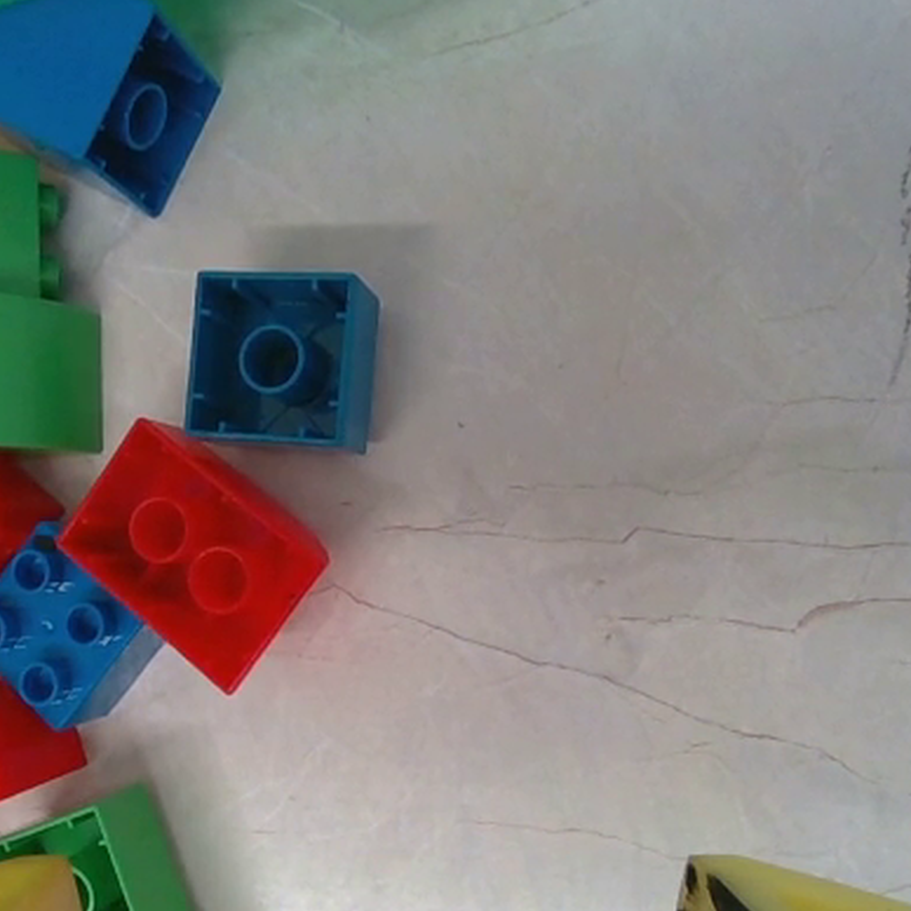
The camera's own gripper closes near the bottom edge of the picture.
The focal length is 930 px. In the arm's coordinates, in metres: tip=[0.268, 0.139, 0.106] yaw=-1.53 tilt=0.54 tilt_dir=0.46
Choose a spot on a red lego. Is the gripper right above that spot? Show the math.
Red lego: at (191, 552)
Going straight down, the gripper lands at: (489, 746)
Error right in the picture ≈ -0.055 m
Error up in the picture ≈ 0.039 m
Picture right, in the arm's axes = (cos(yaw), sin(yaw)) = (cos(-1.53), sin(-1.53)) = (0.041, -0.999)
Picture up, in the arm's axes = (-sin(yaw), cos(yaw)) = (0.999, 0.041)
Move = error right * picture right + error up * picture up = -0.055 * (0.041, -0.999) + 0.039 * (0.999, 0.041) = (0.037, 0.057) m
Goal = tip + move = (0.268, 0.139) + (0.037, 0.057) = (0.305, 0.196) m
Distance to move = sqrt(0.037^2 + 0.057^2) = 0.068 m
Lined up (within 0.02 m)? 0.068 >= 0.02, so no
